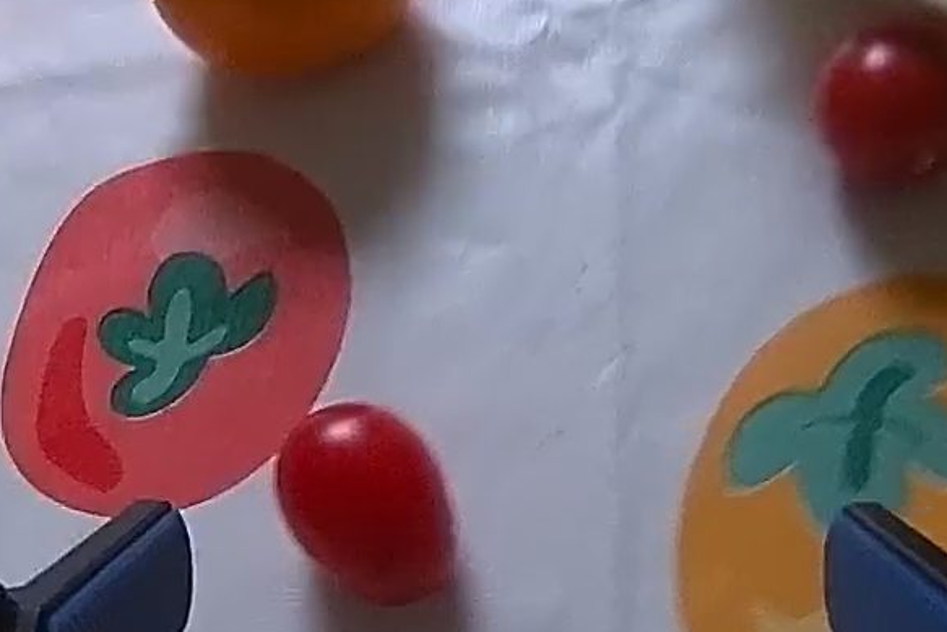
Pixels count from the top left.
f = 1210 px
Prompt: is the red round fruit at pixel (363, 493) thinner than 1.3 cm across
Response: nope

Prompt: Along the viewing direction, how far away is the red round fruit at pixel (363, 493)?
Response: 0.192 m

